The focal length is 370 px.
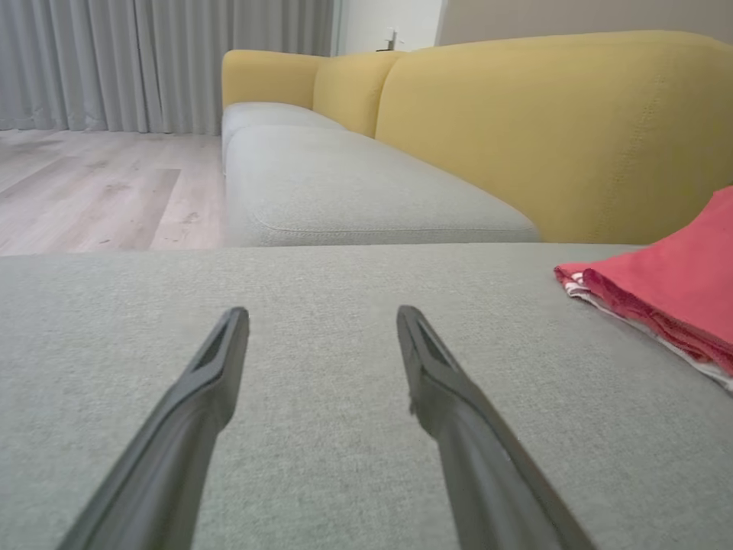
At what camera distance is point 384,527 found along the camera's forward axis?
5.78 inches

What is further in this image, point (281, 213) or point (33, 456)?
point (281, 213)

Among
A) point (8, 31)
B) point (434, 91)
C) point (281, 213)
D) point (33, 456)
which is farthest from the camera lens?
point (8, 31)

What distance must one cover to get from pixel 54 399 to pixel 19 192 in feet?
6.271

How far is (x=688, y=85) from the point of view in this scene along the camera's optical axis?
613mm

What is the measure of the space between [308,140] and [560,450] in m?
1.046

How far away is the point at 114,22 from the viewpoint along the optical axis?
2.699 metres

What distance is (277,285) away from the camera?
30.0 cm

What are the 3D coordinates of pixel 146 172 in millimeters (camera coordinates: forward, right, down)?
(1946, -1217, -573)

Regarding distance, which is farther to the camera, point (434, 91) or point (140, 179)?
point (140, 179)

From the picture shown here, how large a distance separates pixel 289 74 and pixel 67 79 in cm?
191.0

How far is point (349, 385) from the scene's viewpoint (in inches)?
8.25

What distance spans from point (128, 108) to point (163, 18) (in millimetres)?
760

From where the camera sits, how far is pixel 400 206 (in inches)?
25.57

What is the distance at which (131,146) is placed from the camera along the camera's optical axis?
2.509m

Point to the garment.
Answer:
(712, 298)

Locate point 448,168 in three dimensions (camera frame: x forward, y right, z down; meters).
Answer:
(1.090, 0.226, -0.298)

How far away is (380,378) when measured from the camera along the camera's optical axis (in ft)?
0.718
